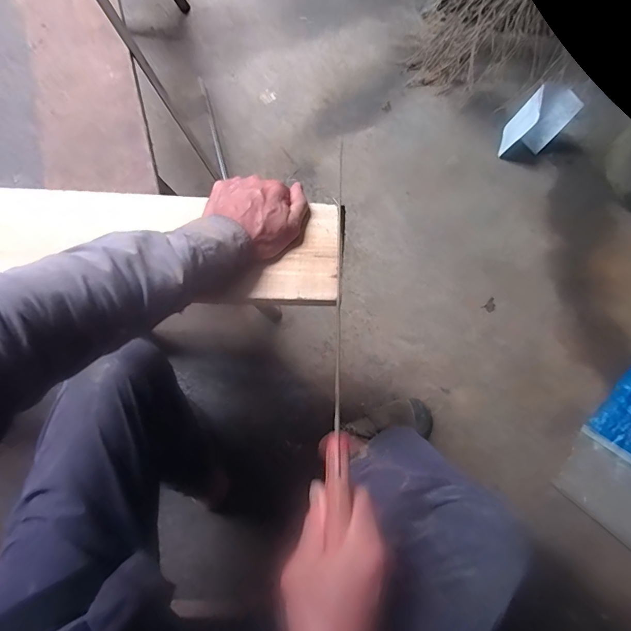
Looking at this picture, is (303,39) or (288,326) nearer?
(288,326)

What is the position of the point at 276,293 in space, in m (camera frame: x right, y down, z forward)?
(-0.043, -0.025, 0.450)

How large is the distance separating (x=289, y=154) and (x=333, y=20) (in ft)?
1.56

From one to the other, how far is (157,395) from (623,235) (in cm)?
105.1

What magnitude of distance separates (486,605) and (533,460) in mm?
546

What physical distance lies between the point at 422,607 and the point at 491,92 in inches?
43.54

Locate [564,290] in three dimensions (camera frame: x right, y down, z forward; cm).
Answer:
(57.0, -5.7, 92.8)

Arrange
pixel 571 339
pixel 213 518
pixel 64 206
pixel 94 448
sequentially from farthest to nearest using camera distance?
pixel 571 339 → pixel 213 518 → pixel 64 206 → pixel 94 448

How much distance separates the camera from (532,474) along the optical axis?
81.9 cm

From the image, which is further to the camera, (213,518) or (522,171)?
(522,171)

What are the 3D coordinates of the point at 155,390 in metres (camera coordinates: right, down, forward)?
(-0.186, 0.087, 0.472)

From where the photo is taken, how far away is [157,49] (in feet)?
3.75

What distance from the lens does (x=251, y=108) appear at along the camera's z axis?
109.5cm

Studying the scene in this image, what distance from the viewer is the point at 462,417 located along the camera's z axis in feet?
2.88

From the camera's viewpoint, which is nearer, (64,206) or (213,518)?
(64,206)

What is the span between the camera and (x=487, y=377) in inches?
35.29

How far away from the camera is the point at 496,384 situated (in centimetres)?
89.0

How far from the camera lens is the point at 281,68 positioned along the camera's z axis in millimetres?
1131

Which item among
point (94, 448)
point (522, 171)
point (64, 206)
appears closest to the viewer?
point (94, 448)

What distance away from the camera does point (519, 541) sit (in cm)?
38.5

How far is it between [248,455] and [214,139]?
0.79 metres

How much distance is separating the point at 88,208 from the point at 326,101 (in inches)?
31.21

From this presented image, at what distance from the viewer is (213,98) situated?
1.11 m
